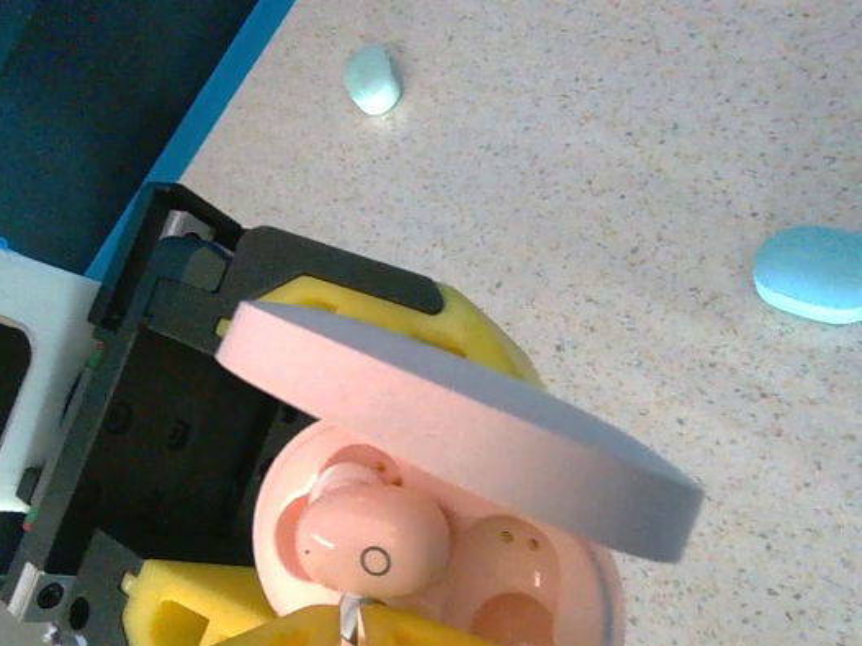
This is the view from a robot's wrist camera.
the depth at the pale blue oval case seen at (808, 265)?
Answer:
About 310 mm
What's the camera depth reading for the earbud seen at (373, 538)?
Answer:
About 91 mm
What does the earbud seen at (373, 538) measure across?
Answer:
About 21 mm
